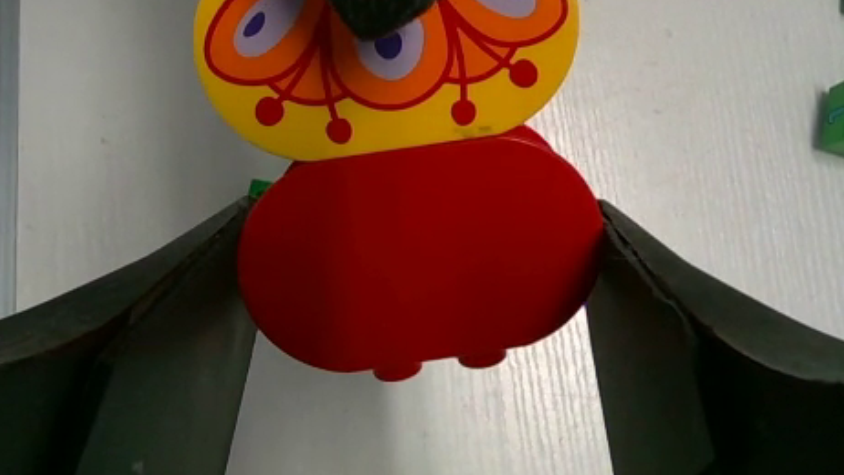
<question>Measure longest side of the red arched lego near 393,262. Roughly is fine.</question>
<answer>Estimated 6 cm.</answer>
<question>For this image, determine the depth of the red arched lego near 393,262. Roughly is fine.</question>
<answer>That's 12 cm.</answer>
